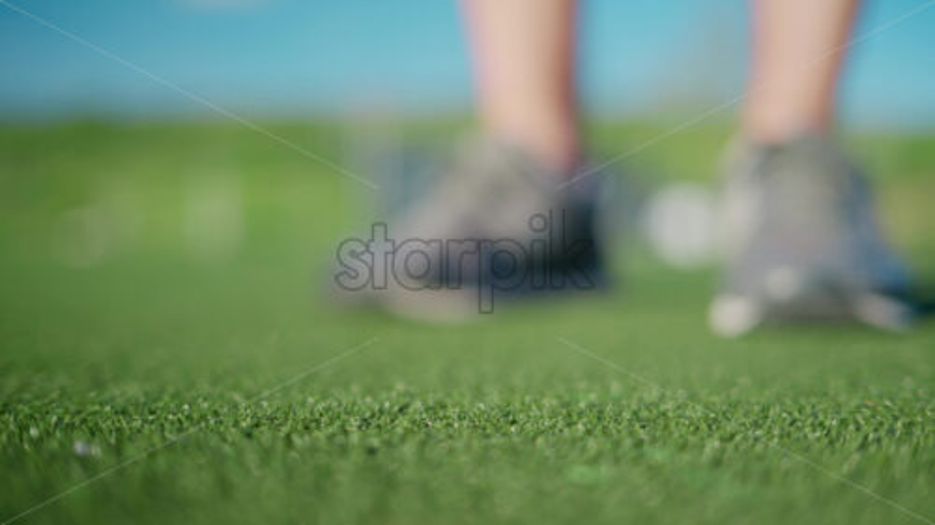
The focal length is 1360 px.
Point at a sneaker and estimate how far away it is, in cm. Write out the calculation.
Position in the image: (483, 240)
Opposite edges: (337, 286), (593, 204)
Apparent size = sqrt((593 - 337)**2 + (286 - 204)**2) = 269 px
True size ~ 23.0 cm
Distance from the camera = focal length * true size / apparent size = 1360 * 23.0 / 269 = 116.3 cm
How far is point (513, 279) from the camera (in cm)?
116.6
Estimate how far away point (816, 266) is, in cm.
99.0
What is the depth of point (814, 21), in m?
1.036
